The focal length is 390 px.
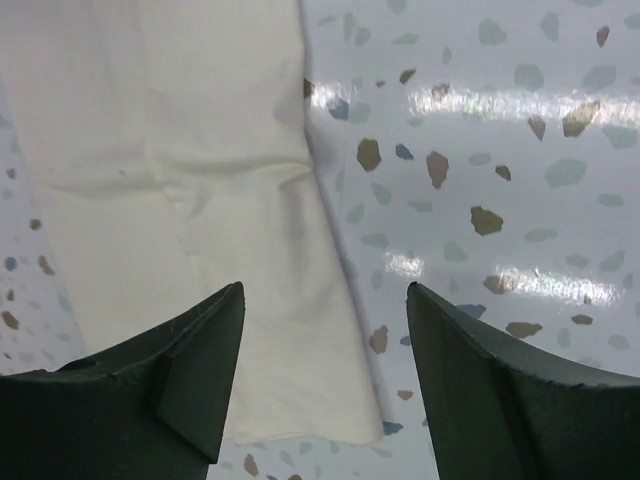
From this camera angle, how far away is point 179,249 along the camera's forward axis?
288 millimetres

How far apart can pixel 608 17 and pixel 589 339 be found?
0.552 ft

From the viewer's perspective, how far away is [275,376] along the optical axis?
0.290 m

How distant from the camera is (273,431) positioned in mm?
302

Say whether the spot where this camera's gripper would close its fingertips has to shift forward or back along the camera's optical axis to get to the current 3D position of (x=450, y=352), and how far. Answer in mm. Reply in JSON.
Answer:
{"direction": "back", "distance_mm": 52}

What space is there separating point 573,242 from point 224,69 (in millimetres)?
231

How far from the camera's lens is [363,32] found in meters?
0.220

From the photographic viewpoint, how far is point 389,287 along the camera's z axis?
25.0 centimetres

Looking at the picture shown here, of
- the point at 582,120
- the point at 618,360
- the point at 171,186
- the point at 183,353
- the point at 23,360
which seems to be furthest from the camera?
the point at 23,360

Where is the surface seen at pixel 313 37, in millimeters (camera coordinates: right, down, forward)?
(-8, -122, 228)

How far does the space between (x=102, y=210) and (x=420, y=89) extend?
247 mm

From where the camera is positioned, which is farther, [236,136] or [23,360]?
[23,360]

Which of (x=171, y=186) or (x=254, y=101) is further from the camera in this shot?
(x=171, y=186)

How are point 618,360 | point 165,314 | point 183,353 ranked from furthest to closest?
point 165,314
point 618,360
point 183,353

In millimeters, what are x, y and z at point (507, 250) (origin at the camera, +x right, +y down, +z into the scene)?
(103, 2, 225)

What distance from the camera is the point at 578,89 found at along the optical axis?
197mm

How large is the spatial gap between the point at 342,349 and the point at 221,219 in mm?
122

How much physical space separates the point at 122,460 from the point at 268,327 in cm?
21.7

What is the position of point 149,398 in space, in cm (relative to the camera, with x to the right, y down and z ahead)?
(-3.3, 2.8, 7.2)

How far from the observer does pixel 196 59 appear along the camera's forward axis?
0.251 m

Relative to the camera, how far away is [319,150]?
24.3 centimetres

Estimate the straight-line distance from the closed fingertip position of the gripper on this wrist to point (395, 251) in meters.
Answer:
0.105

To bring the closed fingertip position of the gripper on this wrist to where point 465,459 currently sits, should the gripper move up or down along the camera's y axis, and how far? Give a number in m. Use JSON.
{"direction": "down", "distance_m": 0.030}

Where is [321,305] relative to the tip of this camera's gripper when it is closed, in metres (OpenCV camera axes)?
(-0.003, 0.022, 0.117)

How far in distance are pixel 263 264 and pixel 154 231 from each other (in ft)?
0.294

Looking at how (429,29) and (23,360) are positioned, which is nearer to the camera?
(429,29)

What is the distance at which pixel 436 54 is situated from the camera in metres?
0.212
